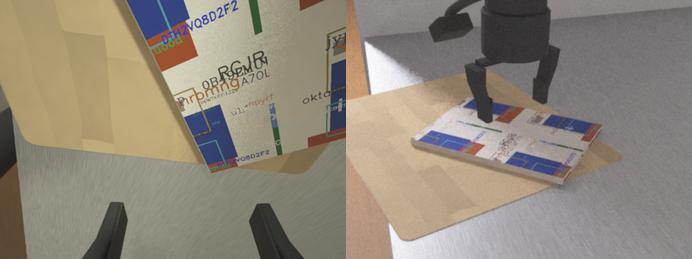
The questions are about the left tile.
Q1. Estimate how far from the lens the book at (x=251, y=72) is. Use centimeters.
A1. 15.6 centimeters or so.

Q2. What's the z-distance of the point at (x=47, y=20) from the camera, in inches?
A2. 5.8 inches.

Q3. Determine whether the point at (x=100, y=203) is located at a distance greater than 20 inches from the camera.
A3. no

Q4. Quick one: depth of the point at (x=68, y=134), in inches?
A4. Looks like 8.4 inches.

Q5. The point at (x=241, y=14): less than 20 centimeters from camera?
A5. yes

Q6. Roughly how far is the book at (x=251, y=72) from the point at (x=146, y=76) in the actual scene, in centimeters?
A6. About 8.9 centimeters apart.

